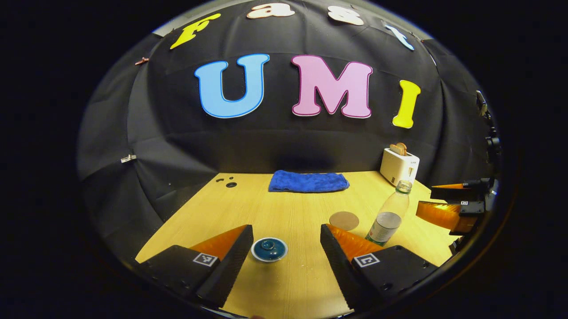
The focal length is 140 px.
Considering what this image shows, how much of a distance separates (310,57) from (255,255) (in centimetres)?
74.2

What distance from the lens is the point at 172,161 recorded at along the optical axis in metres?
0.625

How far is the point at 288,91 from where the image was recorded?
1.630 feet

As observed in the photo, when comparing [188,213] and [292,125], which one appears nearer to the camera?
[188,213]

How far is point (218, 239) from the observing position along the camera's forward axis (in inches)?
4.16

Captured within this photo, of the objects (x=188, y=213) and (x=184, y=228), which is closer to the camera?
(x=184, y=228)

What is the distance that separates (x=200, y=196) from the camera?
55.9 cm

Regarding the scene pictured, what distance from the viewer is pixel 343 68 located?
0.417 meters

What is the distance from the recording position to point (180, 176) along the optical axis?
0.675m

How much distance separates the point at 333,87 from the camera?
464 millimetres

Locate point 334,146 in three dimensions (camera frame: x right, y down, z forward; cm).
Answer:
(23.1, -9.0, 61.9)

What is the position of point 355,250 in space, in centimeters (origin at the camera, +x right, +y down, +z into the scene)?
(5.7, 7.9, 8.4)

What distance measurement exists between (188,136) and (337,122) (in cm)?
72.4

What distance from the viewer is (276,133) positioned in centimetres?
60.1

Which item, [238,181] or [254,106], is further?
[238,181]

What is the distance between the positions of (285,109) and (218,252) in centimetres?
56.7

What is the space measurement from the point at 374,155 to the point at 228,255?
75.8 cm

